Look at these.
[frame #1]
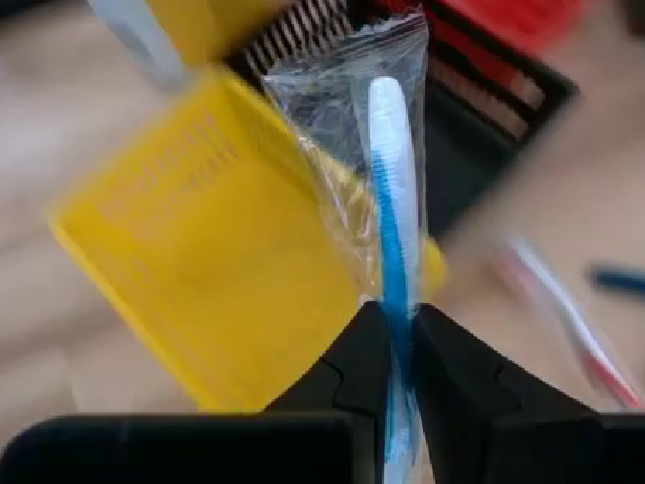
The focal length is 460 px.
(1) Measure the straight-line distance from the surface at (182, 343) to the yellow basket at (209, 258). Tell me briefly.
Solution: Approximately 5.0 centimeters.
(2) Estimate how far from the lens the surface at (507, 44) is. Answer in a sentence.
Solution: I'd estimate 22.2 centimeters.
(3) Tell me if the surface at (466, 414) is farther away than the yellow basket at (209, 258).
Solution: no
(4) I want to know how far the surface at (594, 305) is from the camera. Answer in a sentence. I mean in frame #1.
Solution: The camera is 23.1 centimeters from the surface at (594, 305).
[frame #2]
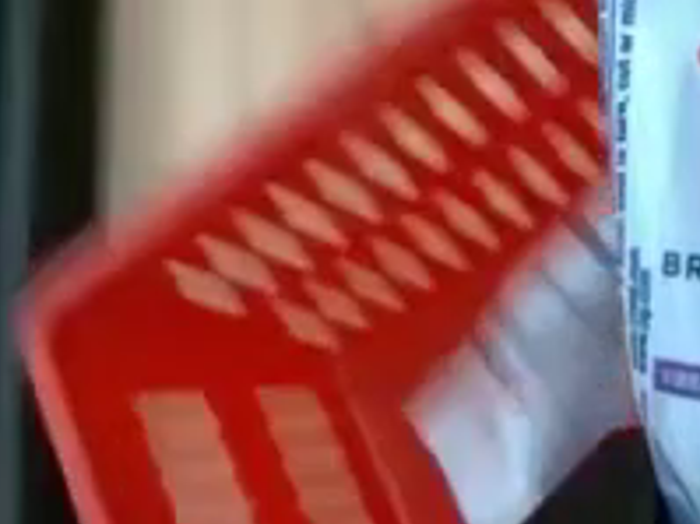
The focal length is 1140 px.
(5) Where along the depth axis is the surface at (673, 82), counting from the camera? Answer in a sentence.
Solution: The camera is 8.5 centimeters from the surface at (673, 82).
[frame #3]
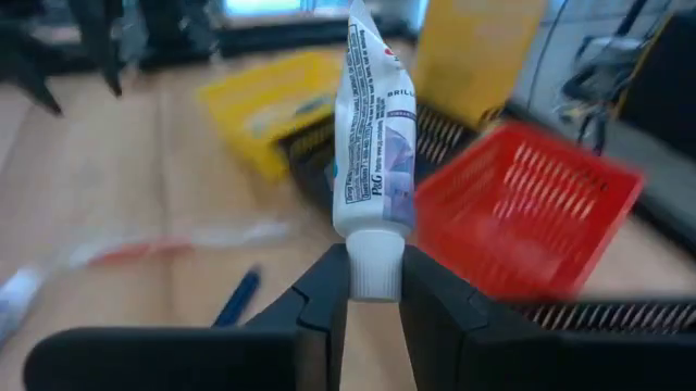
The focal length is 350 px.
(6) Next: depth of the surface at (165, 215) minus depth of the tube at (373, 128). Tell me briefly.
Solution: 18.4 centimeters more distance.
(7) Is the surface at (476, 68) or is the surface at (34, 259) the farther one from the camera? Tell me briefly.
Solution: The surface at (476, 68), I'd say.
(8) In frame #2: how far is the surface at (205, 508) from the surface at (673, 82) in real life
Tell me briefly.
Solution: Roughly 11.1 centimeters.
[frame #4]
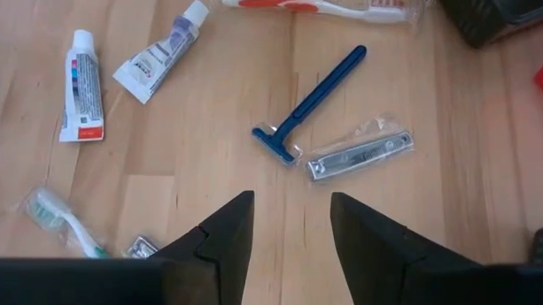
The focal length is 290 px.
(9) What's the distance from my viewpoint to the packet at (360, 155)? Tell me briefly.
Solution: 20.6 centimeters or so.
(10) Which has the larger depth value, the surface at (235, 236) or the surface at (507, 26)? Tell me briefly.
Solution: Farther: the surface at (507, 26)
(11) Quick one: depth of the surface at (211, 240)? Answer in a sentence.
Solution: Its depth is about 6.7 centimeters.
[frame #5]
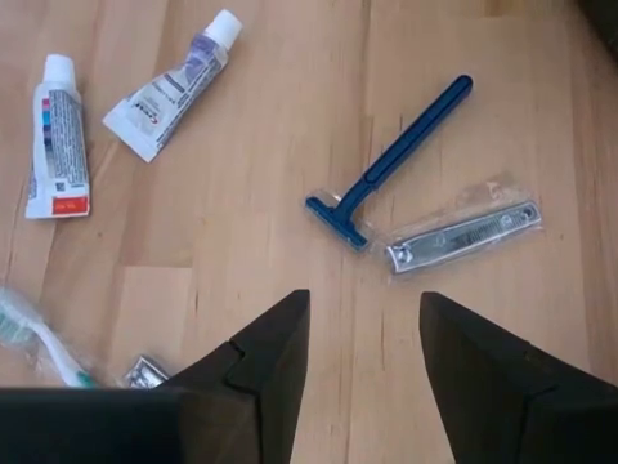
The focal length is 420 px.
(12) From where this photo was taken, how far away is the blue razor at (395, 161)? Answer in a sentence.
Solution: It's roughly 21.2 centimeters from the lens.
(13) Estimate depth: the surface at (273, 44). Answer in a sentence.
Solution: It's 26.2 centimeters away.
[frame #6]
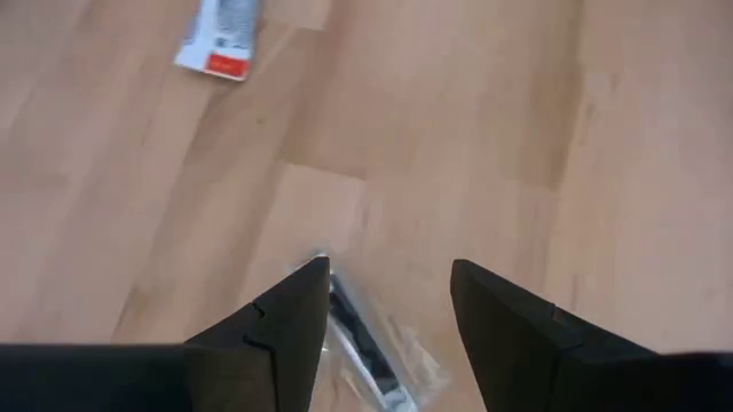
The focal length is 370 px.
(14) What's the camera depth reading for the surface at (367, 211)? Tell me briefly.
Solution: Estimated at 17.3 centimeters.
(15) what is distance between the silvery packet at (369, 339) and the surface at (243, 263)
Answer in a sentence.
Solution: It's about 6.5 centimeters.
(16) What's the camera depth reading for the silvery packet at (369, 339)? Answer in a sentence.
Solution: I'd estimate 15.8 centimeters.
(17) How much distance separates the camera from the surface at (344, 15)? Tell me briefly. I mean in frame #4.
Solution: Roughly 24.5 centimeters from the viewpoint.
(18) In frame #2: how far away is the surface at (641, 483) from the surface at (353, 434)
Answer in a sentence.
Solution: I'd say 11.0 centimeters.
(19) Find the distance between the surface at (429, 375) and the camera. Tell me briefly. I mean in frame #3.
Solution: About 7.6 centimeters.
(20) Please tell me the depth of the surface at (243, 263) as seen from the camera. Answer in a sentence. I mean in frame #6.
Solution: The surface at (243, 263) sits about 16.8 centimeters away.
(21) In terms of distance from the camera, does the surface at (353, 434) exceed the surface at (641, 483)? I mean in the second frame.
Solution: yes
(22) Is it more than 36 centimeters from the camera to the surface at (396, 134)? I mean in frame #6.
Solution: no
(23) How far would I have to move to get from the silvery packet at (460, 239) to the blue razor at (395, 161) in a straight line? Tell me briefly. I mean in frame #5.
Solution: Roughly 5.1 centimeters.
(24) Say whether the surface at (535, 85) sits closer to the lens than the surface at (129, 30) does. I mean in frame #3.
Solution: no
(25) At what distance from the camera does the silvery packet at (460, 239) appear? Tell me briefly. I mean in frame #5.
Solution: Approximately 20.0 centimeters.
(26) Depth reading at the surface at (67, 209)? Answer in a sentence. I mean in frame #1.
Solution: It's about 22.6 centimeters away.
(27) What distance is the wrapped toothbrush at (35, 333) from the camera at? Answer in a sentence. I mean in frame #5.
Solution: It's 23.6 centimeters away.
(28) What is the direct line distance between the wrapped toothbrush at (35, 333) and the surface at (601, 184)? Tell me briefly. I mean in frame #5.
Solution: ~31.1 centimeters
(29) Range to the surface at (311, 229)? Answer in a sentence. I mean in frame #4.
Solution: Its depth is about 20.6 centimeters.
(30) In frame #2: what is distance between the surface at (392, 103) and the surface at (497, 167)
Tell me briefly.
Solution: Estimated: 2.3 centimeters.
